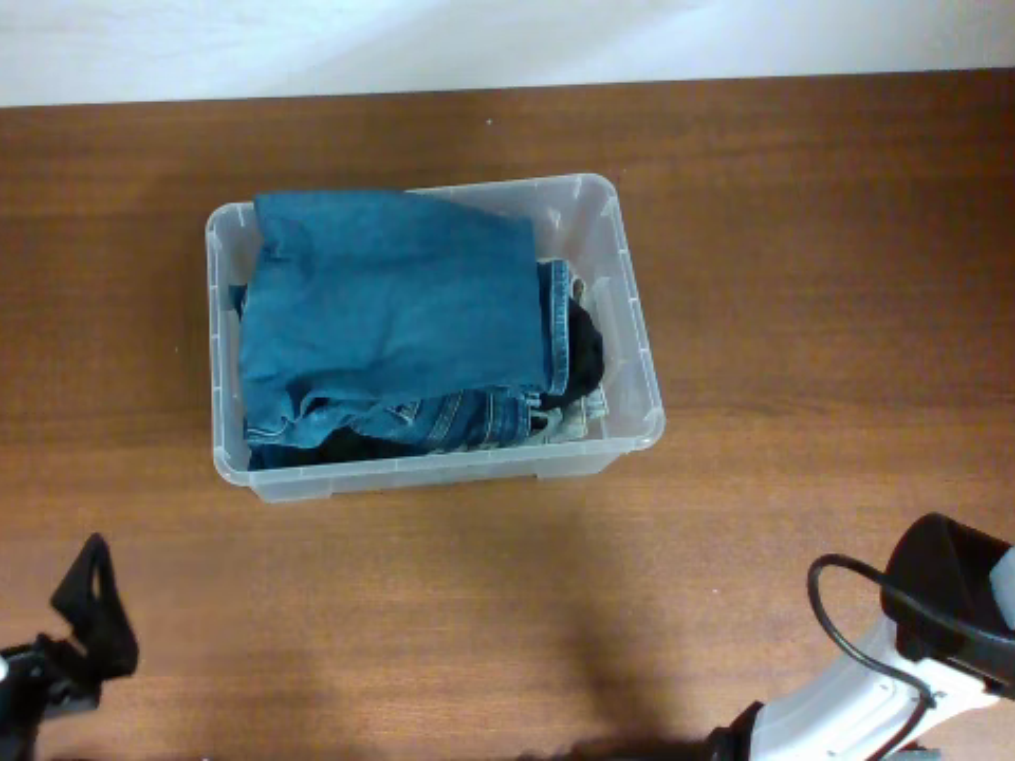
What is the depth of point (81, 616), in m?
0.535
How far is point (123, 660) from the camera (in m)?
0.554
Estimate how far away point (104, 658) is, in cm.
55.1
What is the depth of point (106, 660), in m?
0.553
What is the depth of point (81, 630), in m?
0.533
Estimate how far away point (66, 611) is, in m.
0.532
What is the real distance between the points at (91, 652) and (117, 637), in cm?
1.7
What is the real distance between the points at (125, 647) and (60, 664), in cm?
4.2
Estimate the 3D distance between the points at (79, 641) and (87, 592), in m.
0.033
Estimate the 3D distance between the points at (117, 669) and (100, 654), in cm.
1.7
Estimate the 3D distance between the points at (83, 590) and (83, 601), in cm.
0.6
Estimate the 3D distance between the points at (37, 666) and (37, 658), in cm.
0.8
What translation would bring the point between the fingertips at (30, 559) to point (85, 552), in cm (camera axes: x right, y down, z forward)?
4.7, -1.1, -3.9
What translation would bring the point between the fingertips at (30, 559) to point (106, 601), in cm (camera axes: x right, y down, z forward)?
5.7, 1.9, -3.1
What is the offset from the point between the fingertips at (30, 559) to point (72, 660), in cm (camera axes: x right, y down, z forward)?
4.4, 4.8, -5.5
